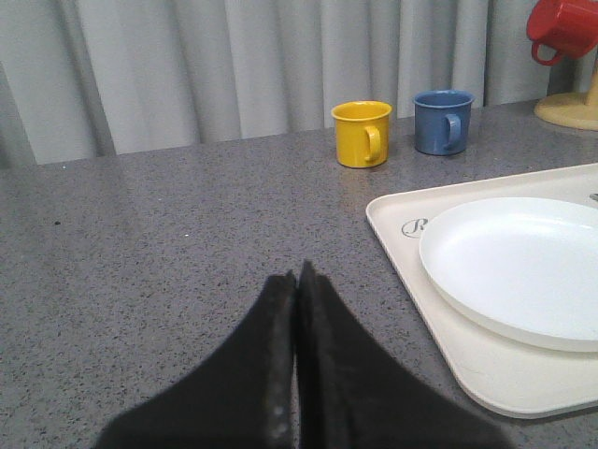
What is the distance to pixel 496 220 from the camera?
1.444 feet

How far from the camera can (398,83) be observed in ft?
2.478

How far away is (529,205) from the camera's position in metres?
0.439

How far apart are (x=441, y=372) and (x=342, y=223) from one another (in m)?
0.205

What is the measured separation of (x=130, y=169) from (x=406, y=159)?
1.286 feet

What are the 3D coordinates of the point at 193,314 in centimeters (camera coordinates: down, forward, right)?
(8.9, 37.0, -8.5)

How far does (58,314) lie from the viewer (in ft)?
1.272

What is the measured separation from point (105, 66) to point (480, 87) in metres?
0.590

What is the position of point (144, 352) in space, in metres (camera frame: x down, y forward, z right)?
(0.109, 0.340, -0.114)

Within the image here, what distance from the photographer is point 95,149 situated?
73.7cm

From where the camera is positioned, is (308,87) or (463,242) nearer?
(463,242)

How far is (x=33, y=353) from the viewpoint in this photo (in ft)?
1.148

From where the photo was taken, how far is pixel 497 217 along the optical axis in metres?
0.441

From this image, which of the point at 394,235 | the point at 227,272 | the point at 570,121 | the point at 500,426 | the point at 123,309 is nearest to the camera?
the point at 500,426

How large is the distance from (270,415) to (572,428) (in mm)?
268

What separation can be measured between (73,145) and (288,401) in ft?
2.456

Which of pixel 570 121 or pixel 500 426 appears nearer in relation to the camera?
pixel 500 426

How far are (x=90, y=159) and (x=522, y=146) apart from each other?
0.635m

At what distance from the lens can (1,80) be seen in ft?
2.228

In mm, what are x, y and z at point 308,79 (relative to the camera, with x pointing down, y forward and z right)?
(-200, 735, 14)

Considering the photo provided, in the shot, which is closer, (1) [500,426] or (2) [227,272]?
(1) [500,426]

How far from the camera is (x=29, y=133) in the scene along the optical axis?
2.299ft

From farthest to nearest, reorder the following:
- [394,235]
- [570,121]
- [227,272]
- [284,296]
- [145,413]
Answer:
[570,121] → [394,235] → [227,272] → [284,296] → [145,413]
